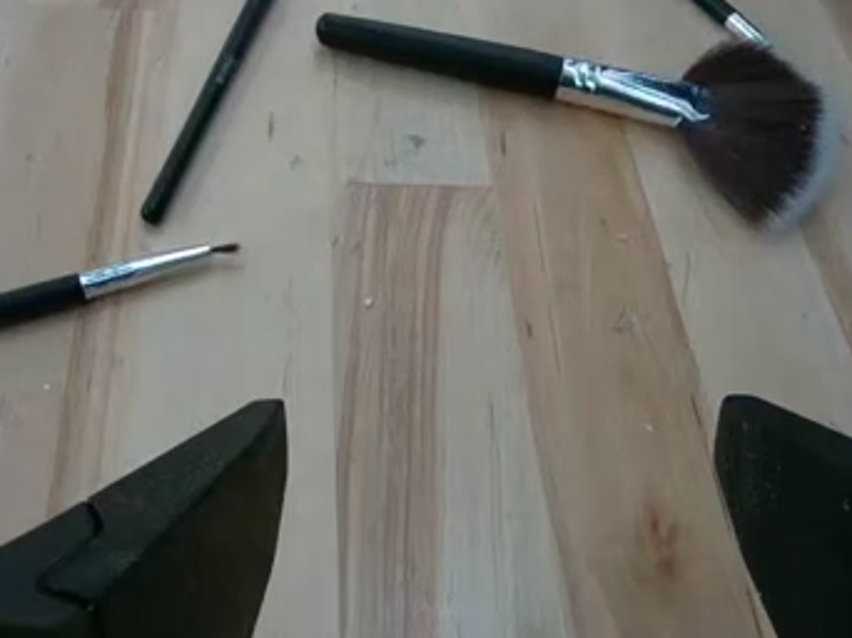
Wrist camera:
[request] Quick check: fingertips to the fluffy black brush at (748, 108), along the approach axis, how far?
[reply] Approximately 13.5 cm.
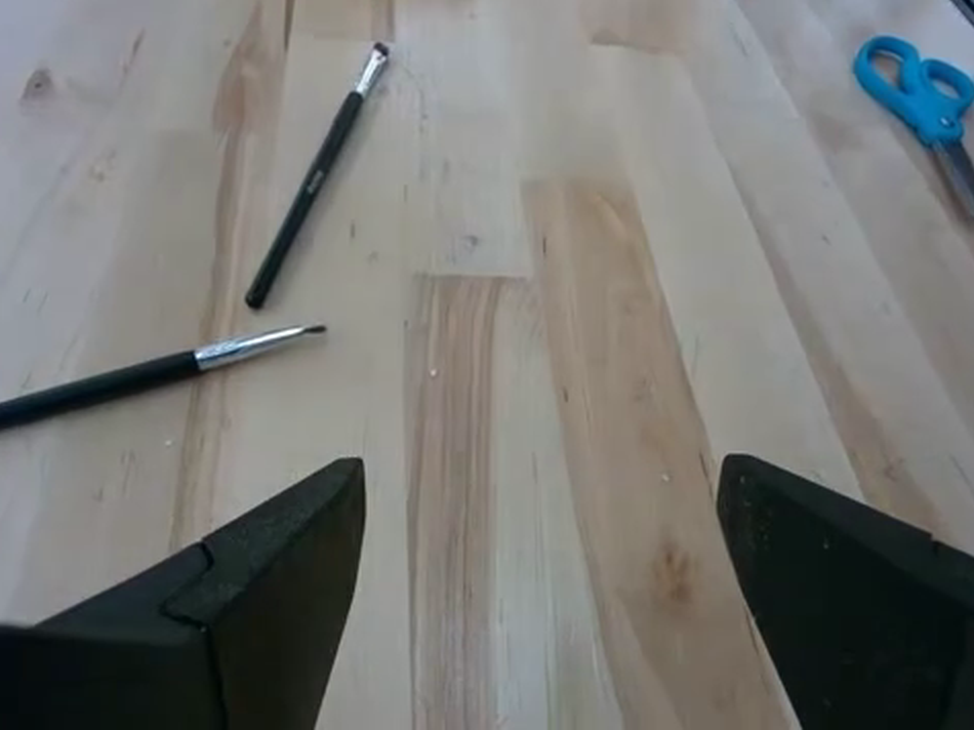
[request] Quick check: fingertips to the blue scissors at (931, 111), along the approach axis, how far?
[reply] Approximately 21.5 cm.
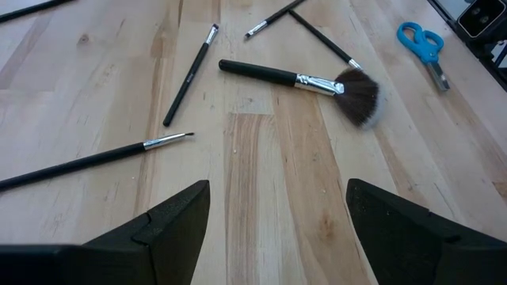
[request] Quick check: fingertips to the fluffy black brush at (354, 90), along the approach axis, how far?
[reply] Approximately 13.5 cm.
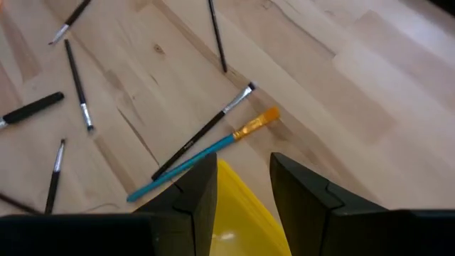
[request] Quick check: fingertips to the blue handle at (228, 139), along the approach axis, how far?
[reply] Approximately 13.0 cm.
